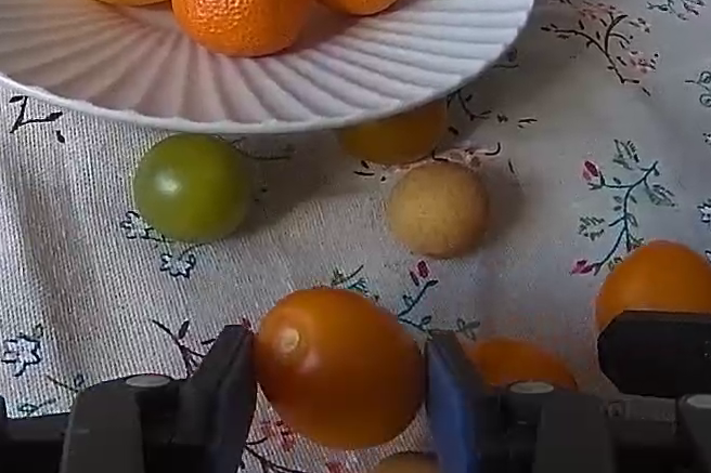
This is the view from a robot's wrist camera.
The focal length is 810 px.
Q: Which piece, left or right, would the smooth orange fruit at (339, 367) land in if the picture were sliced top to bottom at a point between the smooth orange fruit at (339, 367) and the green fruit at (192, 187)?
A: Right
Q: Which side edge of the image does the green fruit at (192, 187) manage to be nearer to than the tan round fruit at (436, 209), left or right?
A: Left
